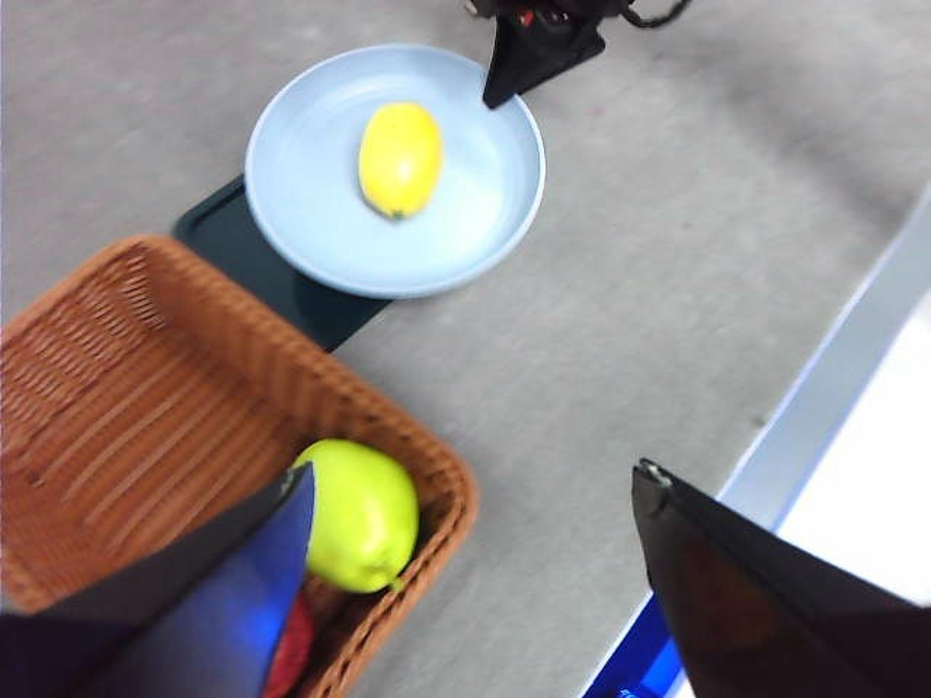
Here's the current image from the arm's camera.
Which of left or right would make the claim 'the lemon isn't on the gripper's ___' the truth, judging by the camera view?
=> right
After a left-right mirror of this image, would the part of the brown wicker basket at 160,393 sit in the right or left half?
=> right
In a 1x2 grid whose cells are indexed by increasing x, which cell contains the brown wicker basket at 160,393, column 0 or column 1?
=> column 0
